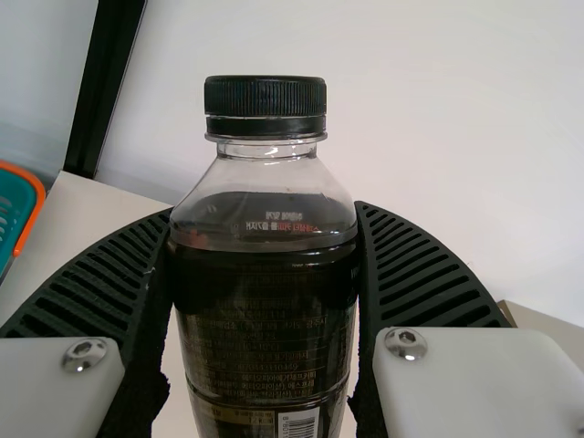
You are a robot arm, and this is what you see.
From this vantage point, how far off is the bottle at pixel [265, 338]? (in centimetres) It's 9.9 centimetres away.
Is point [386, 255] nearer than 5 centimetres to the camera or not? nope
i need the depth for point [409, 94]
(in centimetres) Point [409, 94] sits about 48.6 centimetres away.
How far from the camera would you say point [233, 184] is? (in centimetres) Somewhere near 10.2 centimetres.
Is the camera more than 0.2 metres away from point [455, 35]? yep
